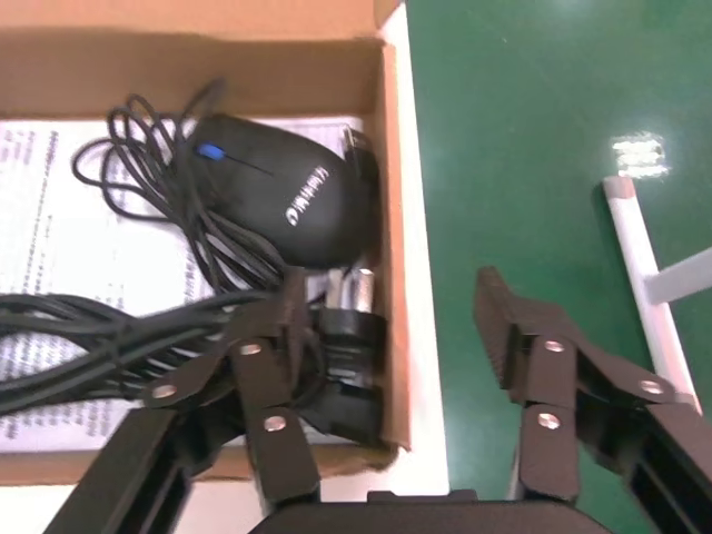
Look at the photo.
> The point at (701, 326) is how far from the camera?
Estimated at 0.931 m.
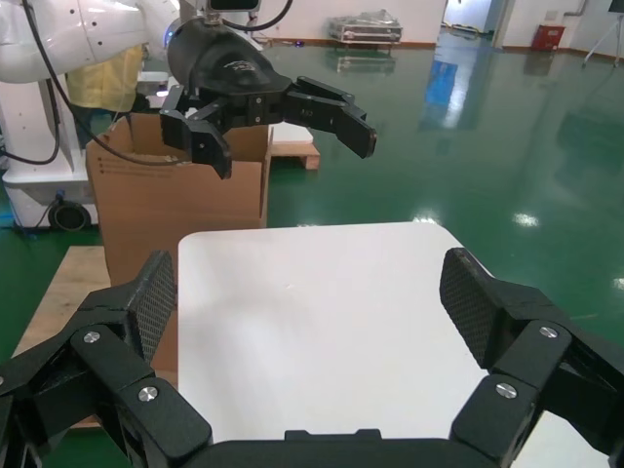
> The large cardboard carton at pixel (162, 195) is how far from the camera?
Estimated at 0.936 m.
